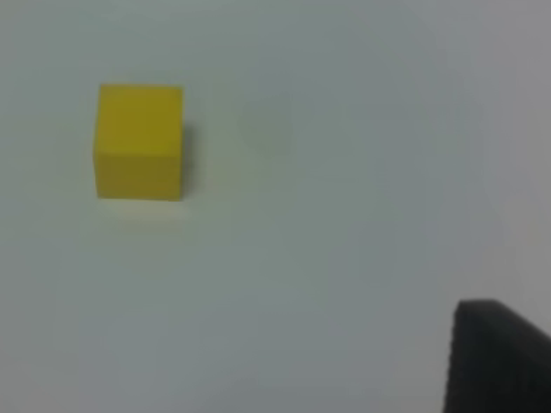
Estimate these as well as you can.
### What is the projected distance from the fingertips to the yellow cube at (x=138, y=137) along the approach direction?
25.5 centimetres

